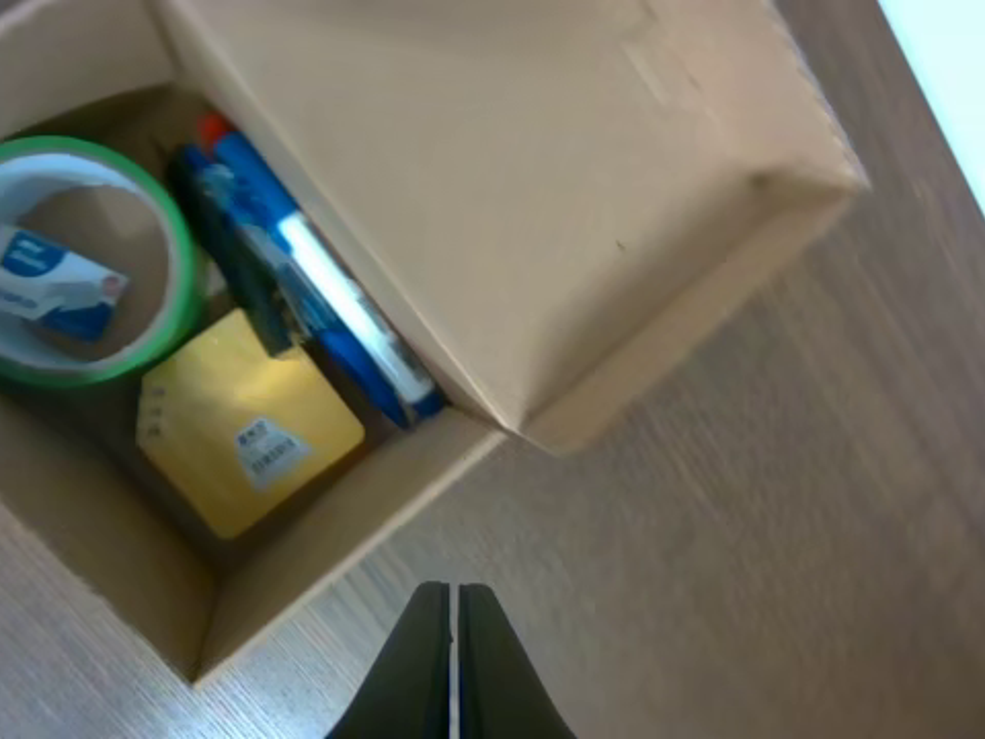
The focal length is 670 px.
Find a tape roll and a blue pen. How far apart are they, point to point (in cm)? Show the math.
Tape roll: at (23, 171), depth ≈ 24.1 cm
Blue pen: at (273, 208), depth ≈ 26.6 cm
Offset across the image ≈ 8.6 cm
Depth offset = 26.6 - 24.1 = 2.5 cm
Distance = √(offset across the image² + depth offset²) = √(8.6² + 2.5²) = 9.0 cm
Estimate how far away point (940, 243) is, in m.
0.383
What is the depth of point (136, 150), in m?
0.282
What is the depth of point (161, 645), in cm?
21.2
